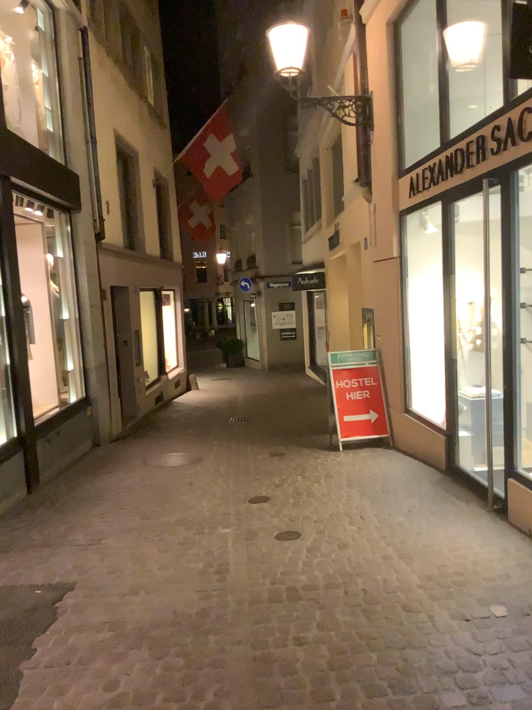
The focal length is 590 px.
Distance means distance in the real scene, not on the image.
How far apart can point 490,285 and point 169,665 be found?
315 centimetres

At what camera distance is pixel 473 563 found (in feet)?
11.7

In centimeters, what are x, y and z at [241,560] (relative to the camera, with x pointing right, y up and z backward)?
(-16, -139, -384)

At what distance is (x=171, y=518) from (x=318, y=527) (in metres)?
1.21

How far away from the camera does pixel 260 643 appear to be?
2.85 meters

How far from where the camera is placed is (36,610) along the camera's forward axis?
323 centimetres

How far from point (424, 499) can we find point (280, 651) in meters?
2.29

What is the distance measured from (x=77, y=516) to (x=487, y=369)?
11.3 feet

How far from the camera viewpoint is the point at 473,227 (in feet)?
14.3

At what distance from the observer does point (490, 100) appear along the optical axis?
4.25 meters

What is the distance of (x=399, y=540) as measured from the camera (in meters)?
3.98

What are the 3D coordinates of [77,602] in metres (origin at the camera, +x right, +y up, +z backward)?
(-1.06, -1.44, -3.33)

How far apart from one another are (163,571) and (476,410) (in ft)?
8.35

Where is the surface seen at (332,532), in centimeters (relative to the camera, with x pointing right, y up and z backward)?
(49, -133, -423)

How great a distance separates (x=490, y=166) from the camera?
4.22 m

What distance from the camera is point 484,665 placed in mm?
2555

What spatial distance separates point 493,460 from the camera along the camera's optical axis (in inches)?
168
